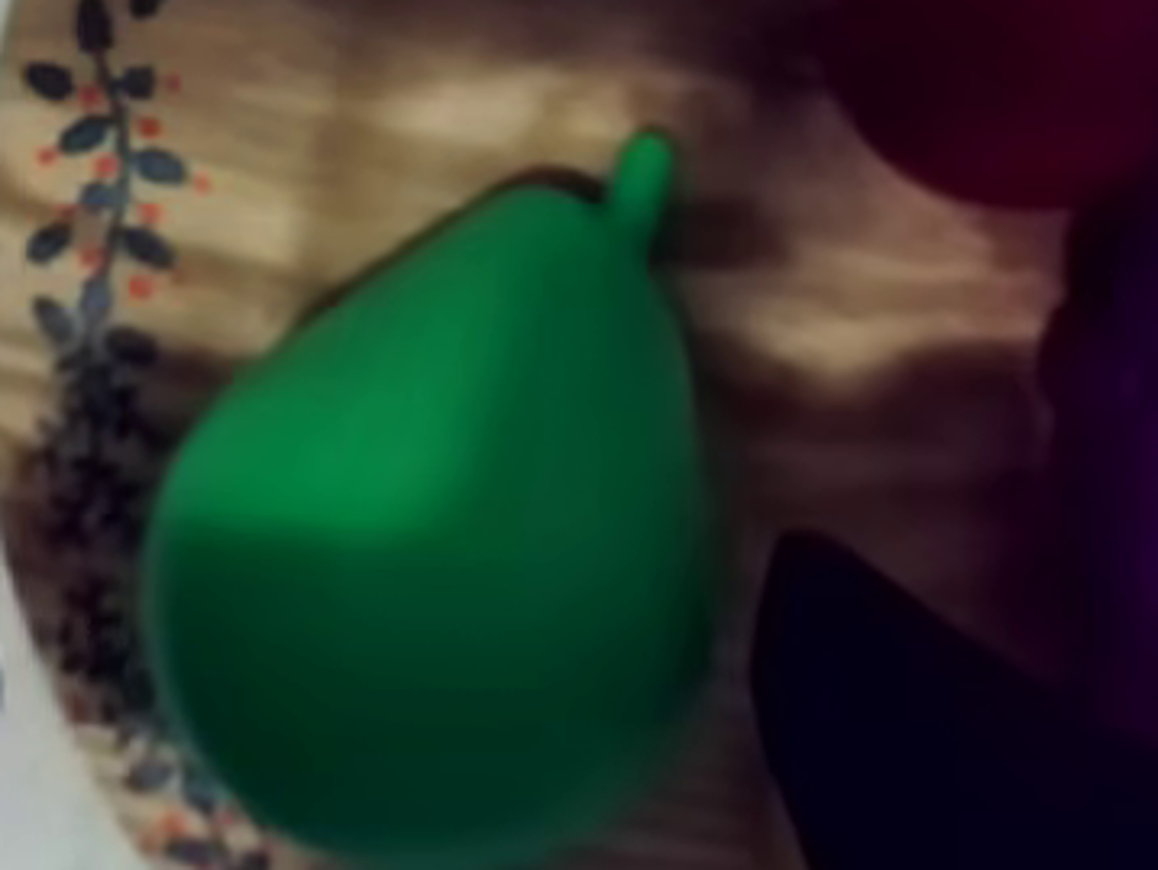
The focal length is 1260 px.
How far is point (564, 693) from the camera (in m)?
0.12
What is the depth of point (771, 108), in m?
0.16
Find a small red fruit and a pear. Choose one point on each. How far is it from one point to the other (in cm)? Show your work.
Small red fruit: at (1010, 8), depth ~ 12.0 cm
Pear: at (435, 544), depth ~ 11.8 cm
Difference in the image plane ~ 8.2 cm
Depth difference = 12.0 - 11.8 = 0.2 cm
Straight-line distance = sqrt(difference in the image plane**2 + depth difference**2) = sqrt(8.2**2 + 0.2**2) = 8.2 cm
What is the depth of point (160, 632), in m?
0.13
